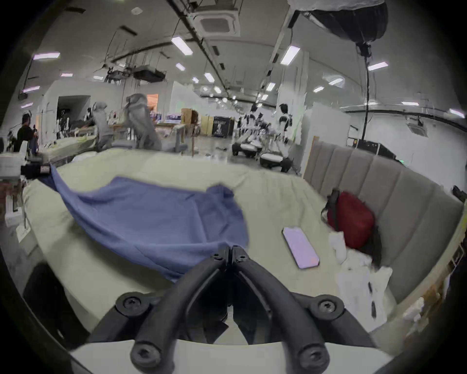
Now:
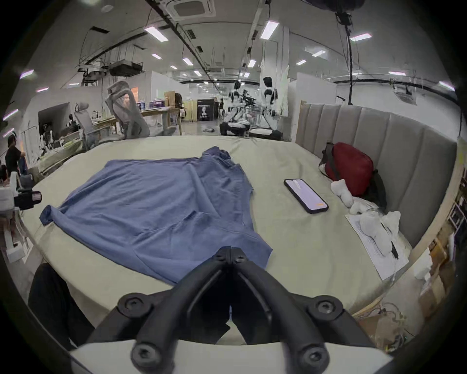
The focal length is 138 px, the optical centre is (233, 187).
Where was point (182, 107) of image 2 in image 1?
[197, 124]
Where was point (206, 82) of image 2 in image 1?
[224, 99]
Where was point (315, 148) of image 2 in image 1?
[322, 187]
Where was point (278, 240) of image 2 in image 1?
hidden
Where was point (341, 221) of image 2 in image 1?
[328, 279]
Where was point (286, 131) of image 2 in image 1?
[297, 157]
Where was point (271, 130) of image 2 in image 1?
[281, 157]
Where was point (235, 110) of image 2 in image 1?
[250, 132]
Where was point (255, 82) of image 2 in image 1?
[272, 105]
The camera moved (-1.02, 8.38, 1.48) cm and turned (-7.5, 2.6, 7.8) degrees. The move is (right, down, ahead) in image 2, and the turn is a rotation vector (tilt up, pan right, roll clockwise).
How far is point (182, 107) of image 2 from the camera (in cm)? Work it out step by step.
Same point in image 1: (197, 124)
Lens distortion: too large to triangulate
Depth by eye ~ 188.5 cm
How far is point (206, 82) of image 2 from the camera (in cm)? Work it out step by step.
Same point in image 1: (224, 99)
Lens distortion: too large to triangulate
Depth by eye ~ 605.1 cm
